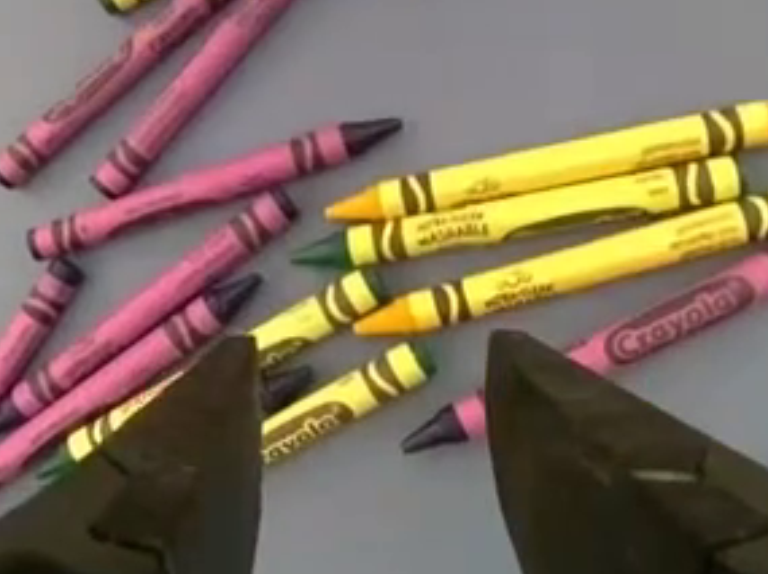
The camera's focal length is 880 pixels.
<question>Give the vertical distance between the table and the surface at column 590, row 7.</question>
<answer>Approximately 0.0 cm</answer>
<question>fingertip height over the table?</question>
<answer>Approximately 7.7 cm</answer>
